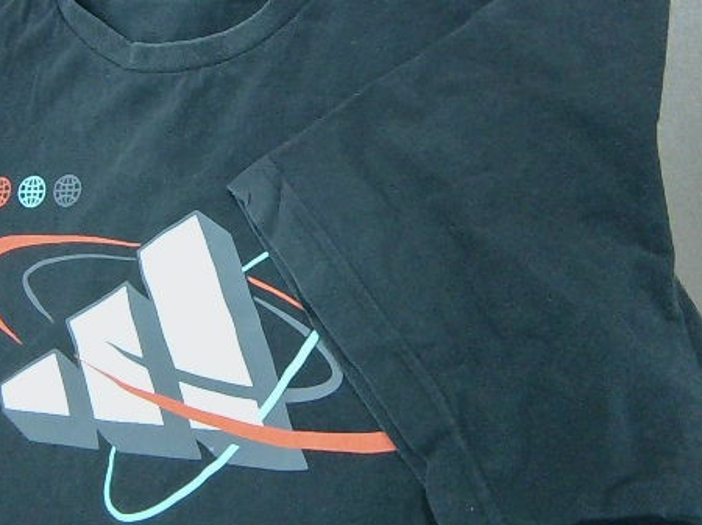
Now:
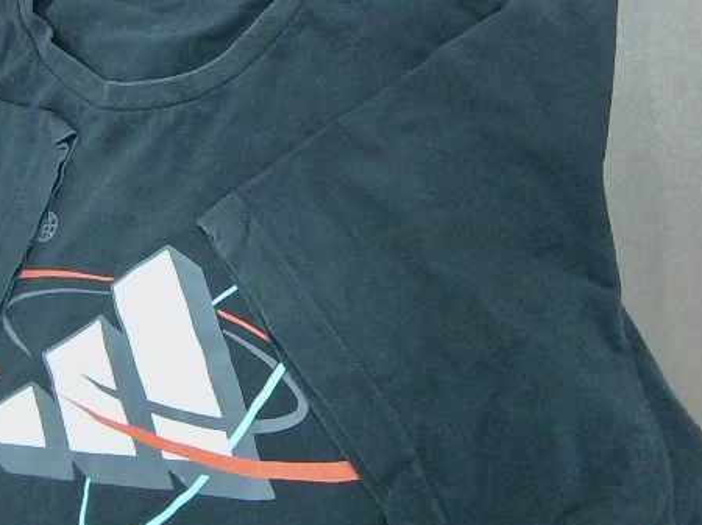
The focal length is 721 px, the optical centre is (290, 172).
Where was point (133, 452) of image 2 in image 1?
[160, 421]
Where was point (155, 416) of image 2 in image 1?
[183, 385]
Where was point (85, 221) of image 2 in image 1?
[109, 186]
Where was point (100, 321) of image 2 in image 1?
[126, 287]
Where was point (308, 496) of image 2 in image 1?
[342, 466]
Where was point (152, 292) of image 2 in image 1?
[179, 257]
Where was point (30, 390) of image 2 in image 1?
[53, 357]
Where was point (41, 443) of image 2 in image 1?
[64, 411]
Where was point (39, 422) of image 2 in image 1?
[63, 390]
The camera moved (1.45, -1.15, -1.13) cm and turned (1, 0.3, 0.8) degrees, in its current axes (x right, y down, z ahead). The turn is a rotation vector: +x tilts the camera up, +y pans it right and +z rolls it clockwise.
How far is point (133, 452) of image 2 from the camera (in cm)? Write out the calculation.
Match in image 1: (160, 421)
Lens distortion: small
Without the rotation = (160, 421) rotated by (-1, -0.3, -0.8) degrees = (159, 437)
Shift in x = 159 − 133 = 26 px
Pixels from centre = 159 − 290 = -131 px
Depth = (focal length × move right − pixels from centre × move ahead) ÷ shift = (721 × 1.45 − (-131) × (-1.13)) ÷ 26 = (1045.45 − 148.03) ÷ 26 = 897.42 ÷ 26 = 34.5 cm
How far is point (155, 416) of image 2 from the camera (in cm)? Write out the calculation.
Match in image 1: (183, 385)
Lens distortion: small
Without the rotation = (183, 385) rotated by (-1, -0.3, -0.8) degrees = (182, 400)
Shift in x = 182 − 155 = 27 px
Pixels from centre = 182 − 290 = -108 px
Depth = (focal length × move right − pixels from centre × move ahead) ÷ shift = (721 × 1.45 − (-108) × (-1.13)) ÷ 27 = (1045.45 − 122.04) ÷ 27 = 923.41 ÷ 27 = 34.2 cm
